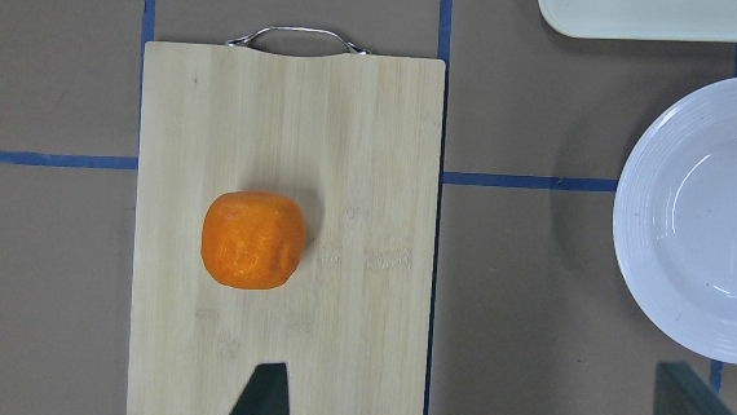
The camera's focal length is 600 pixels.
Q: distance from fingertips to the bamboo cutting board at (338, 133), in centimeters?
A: 34.6 cm
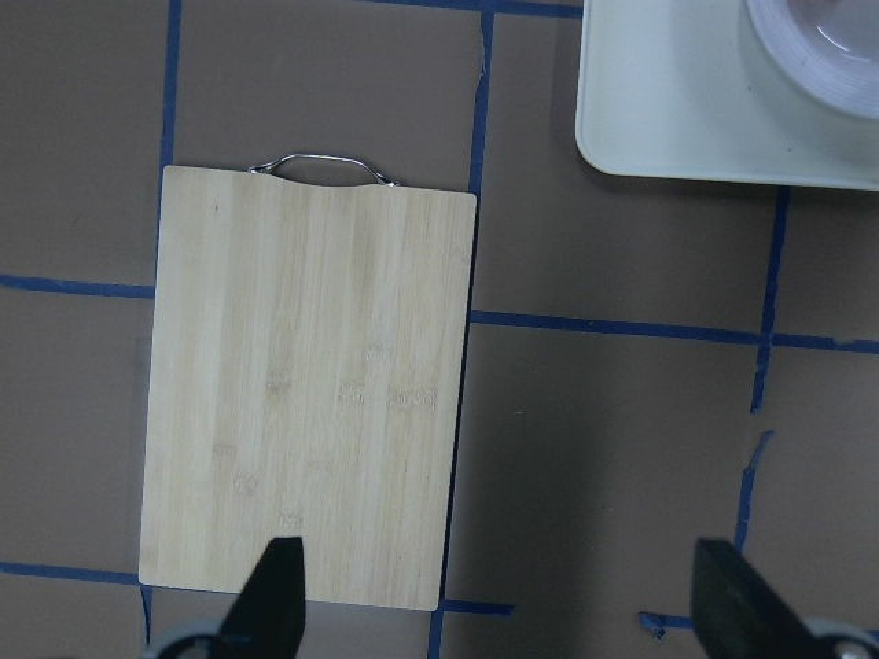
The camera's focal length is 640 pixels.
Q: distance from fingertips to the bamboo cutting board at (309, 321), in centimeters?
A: 36.4 cm
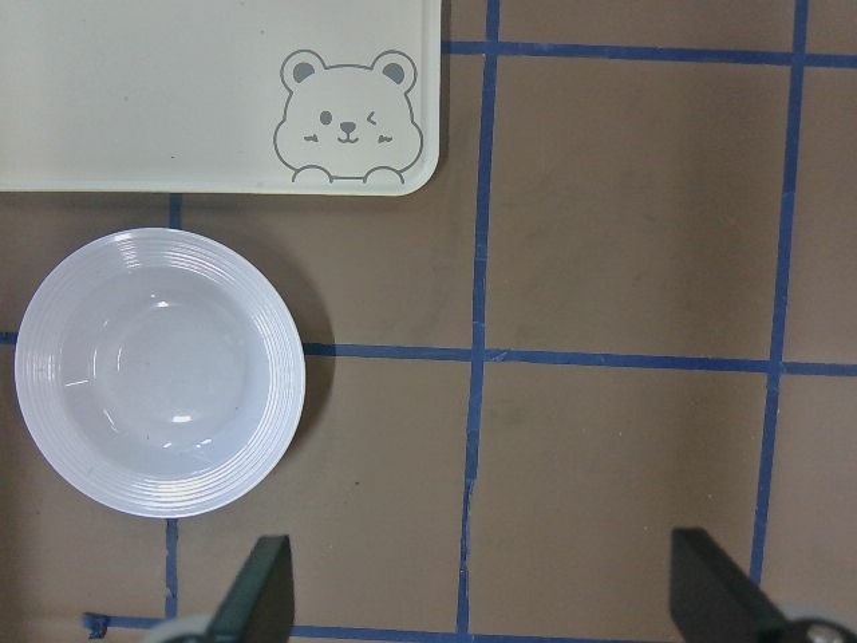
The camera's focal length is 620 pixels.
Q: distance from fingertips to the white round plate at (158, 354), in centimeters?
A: 41.0 cm
